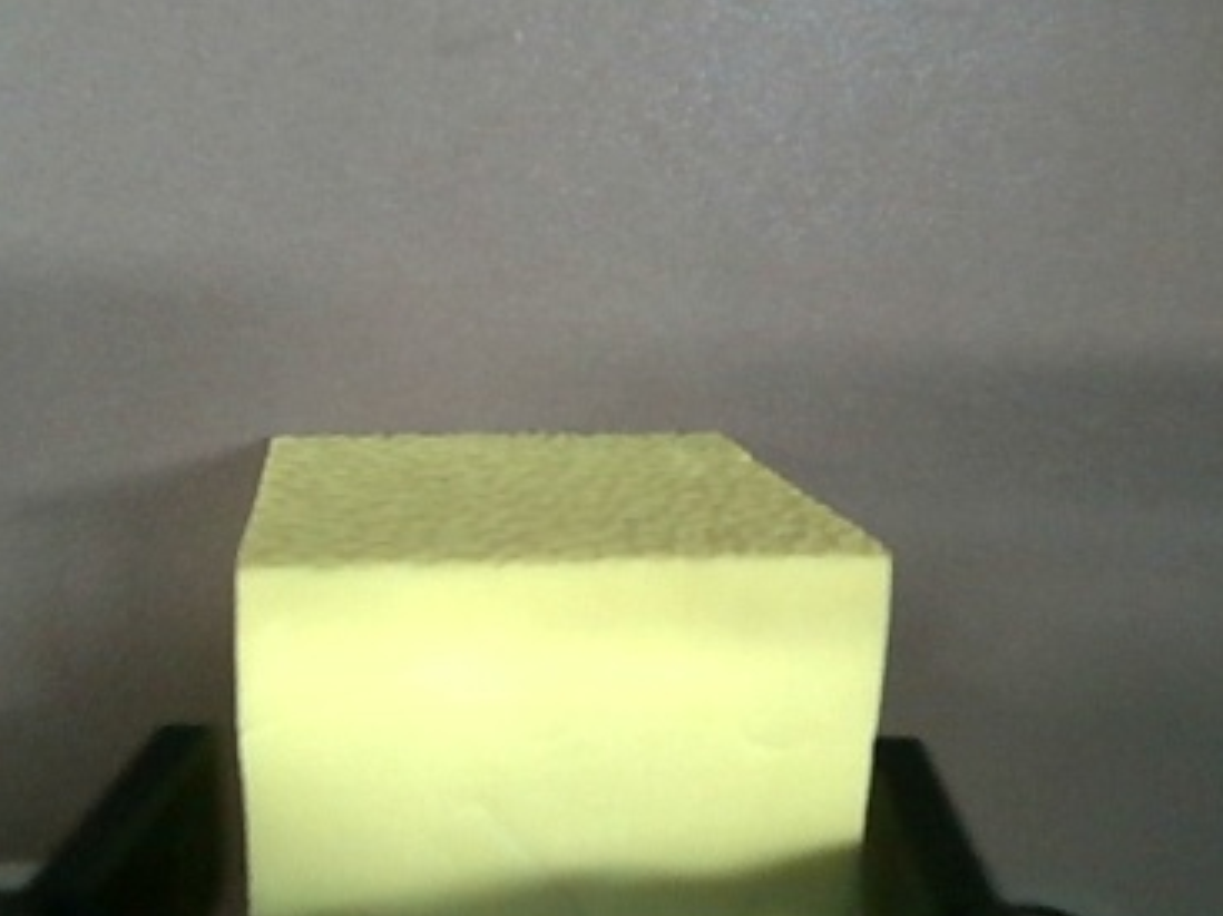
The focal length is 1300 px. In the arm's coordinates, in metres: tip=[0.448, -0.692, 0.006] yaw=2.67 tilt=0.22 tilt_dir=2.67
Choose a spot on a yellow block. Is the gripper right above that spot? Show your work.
Yellow block: at (566, 770)
Spot straight below the gripper: (540, 821)
Error right in the picture ~ -0.004 m
Error up in the picture ~ 0.027 m
Picture right, in the arm's axes = (cos(yaw), sin(yaw)) = (cos(2.67), sin(2.67)) = (-0.891, 0.454)
Picture up, in the arm's axes = (-sin(yaw), cos(yaw)) = (-0.454, -0.891)
Move = error right * picture right + error up * picture up = -0.004 * (-0.891, 0.454) + 0.027 * (-0.454, -0.891) = (-0.009, -0.026) m
Goal = tip + move = (0.448, -0.692) + (-0.009, -0.026) = (0.439, -0.718) m
Length of the move = sqrt((-0.009)**2 + (-0.026)**2) = 0.028 m
Lined up (within 0.02 m)? 0.028 >= 0.02, so no
